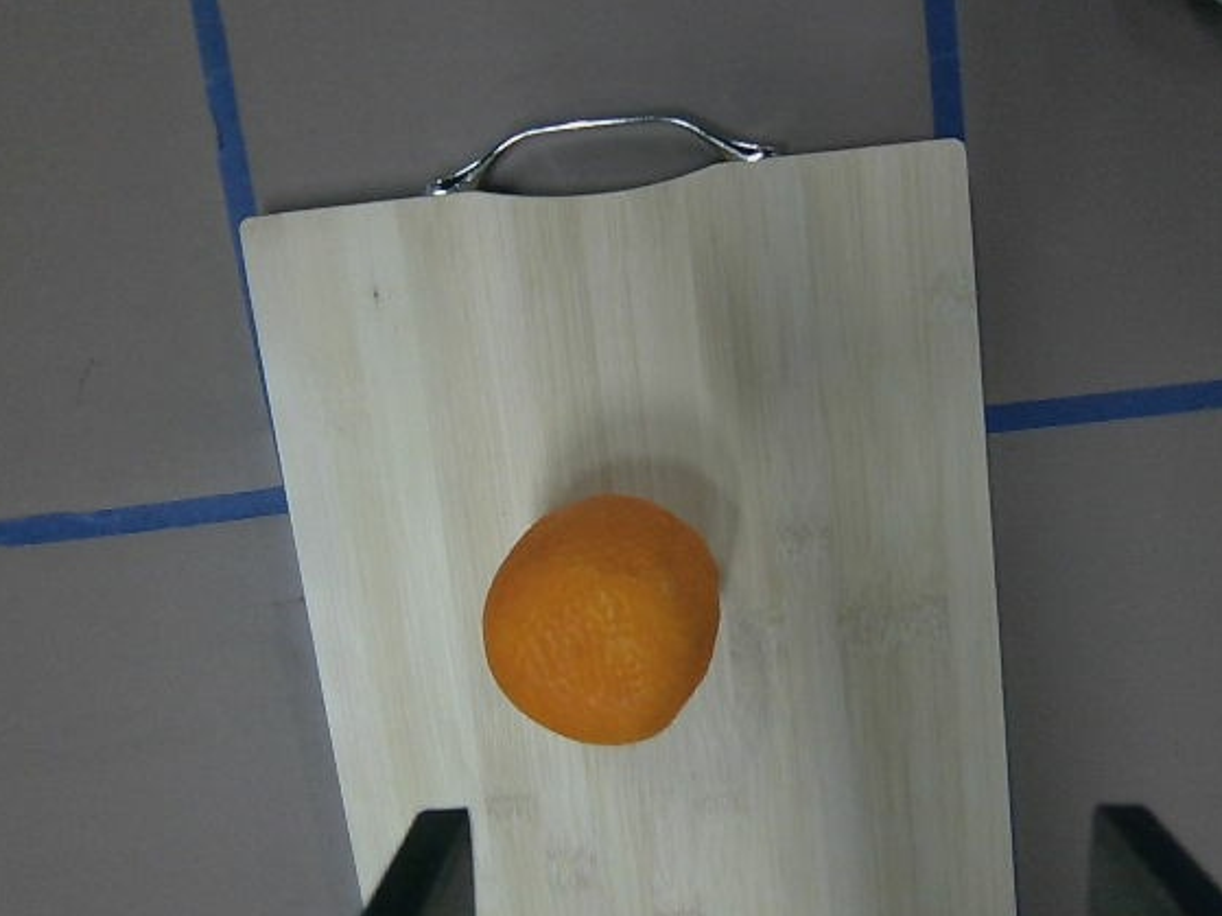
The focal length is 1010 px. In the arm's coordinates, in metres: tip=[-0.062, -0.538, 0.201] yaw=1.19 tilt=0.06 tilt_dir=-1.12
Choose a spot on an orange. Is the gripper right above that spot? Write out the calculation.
Orange: pixel (604, 597)
Spot straight below the gripper: (755, 547)
Offset right in the image ≈ -0.043 m
Offset up in the image ≈ 0.003 m
Image right, in the arm's axes = (cos(yaw), sin(yaw)) = (cos(1.19), sin(1.19)) = (0.372, 0.928)
Image up, in the arm's axes = (-sin(yaw), cos(yaw)) = (-0.928, 0.372)
Move = offset right · image right + offset up · image up = -0.043 · (0.372, 0.928) + 0.003 · (-0.928, 0.372) = (-0.019, -0.039) m
Target = tip + move = (-0.062, -0.538) + (-0.019, -0.039) = (-0.081, -0.577) m
Length of the move = √((-0.019)² + (-0.039)²) = 0.043 m
Lined up (within 0.02 m)? 0.043 ≥ 0.02, so no
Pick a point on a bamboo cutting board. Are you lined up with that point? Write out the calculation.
Bamboo cutting board: pixel (735, 344)
Spot straight below the gripper: (755, 547)
Offset right in the image ≈ -0.006 m
Offset up in the image ≈ 0.071 m
Image right, in the arm's axes = (cos(yaw), sin(yaw)) = (cos(1.19), sin(1.19)) = (0.372, 0.928)
Image up, in the arm's axes = (-sin(yaw), cos(yaw)) = (-0.928, 0.372)
Move = offset right · image right + offset up · image up = -0.006 · (0.372, 0.928) + 0.071 · (-0.928, 0.372) = (-0.068, 0.021) m
Target = tip + move = (-0.062, -0.538) + (-0.068, 0.021) = (-0.130, -0.517) m
Length of the move = √((-0.068)² + 0.021²) = 0.071 m
Lined up (within 0.02 m)? 0.071 ≥ 0.02, so no
